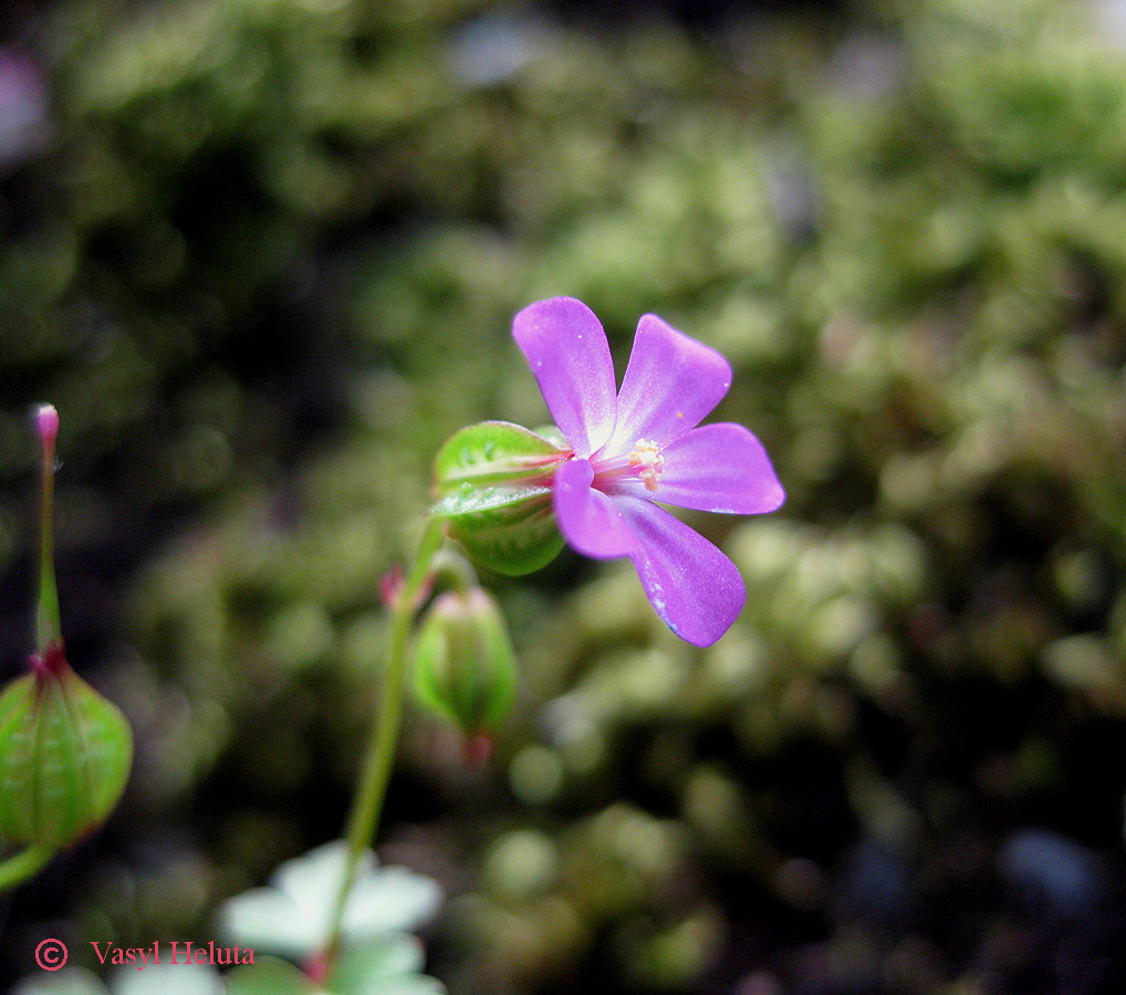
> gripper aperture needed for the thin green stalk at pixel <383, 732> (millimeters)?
1mm
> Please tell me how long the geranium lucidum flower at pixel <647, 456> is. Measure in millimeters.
12mm
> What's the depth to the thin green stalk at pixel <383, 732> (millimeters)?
51mm
